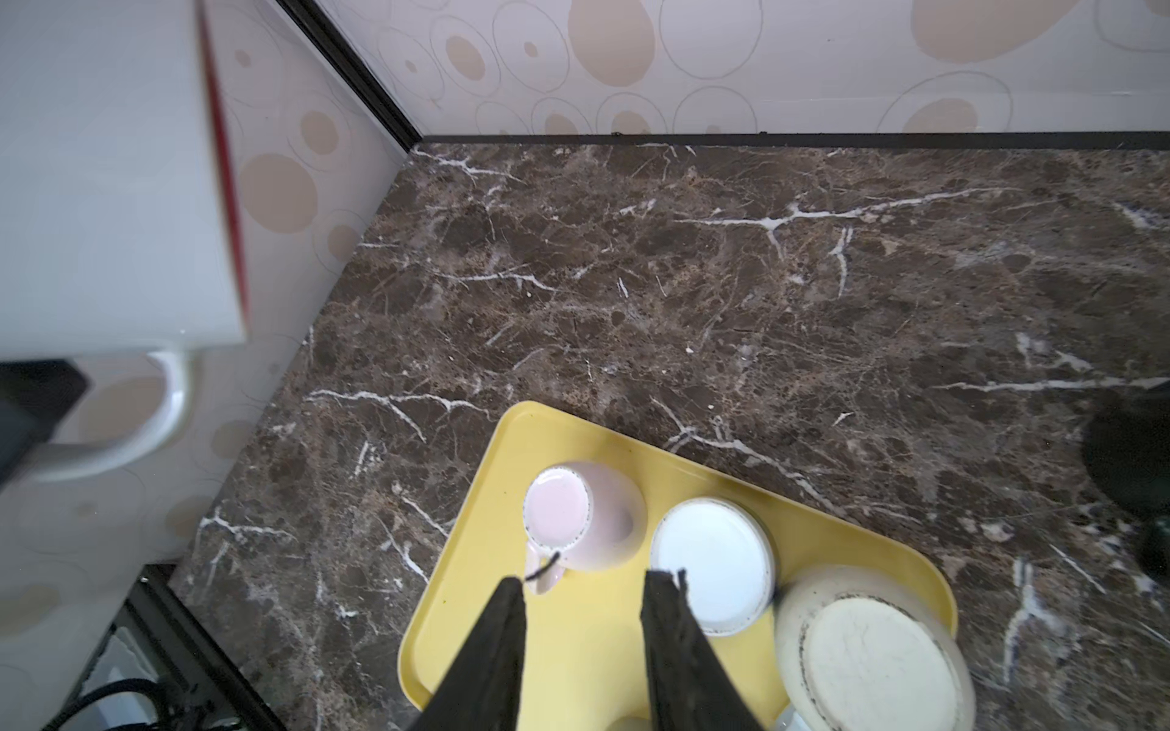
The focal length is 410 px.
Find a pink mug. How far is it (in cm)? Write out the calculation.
Location: (582, 501)
Edges: (557, 464), (596, 570)
Size in pixels = sqrt((596 - 557)^2 + (570 - 464)^2) = 113 px
True size ≈ 7.8 cm
Depth = focal length * true size / size in pixels = 410 * 7.8 / 113 = 28.3 cm
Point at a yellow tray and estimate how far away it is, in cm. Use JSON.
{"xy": [582, 689], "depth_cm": 32.7}
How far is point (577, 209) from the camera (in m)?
0.519
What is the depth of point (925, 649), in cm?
19.7
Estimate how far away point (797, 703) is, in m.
0.215
